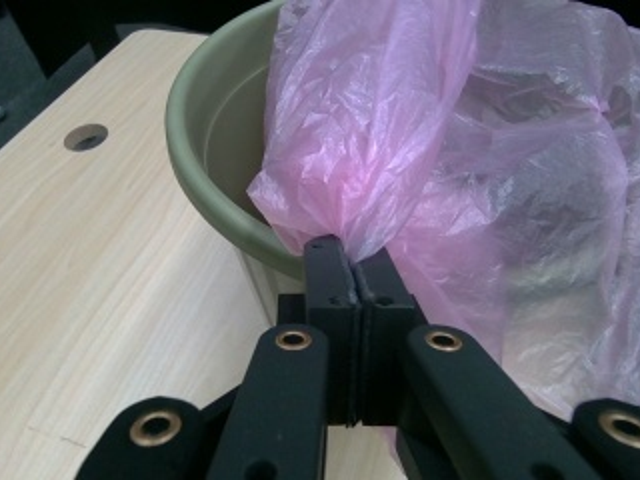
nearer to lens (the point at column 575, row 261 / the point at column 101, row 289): point at column 575, row 261
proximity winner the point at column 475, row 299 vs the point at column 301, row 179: point at column 301, row 179
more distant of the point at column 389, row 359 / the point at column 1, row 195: point at column 1, row 195
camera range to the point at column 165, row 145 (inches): 18.7
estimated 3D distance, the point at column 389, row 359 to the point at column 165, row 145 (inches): 17.8
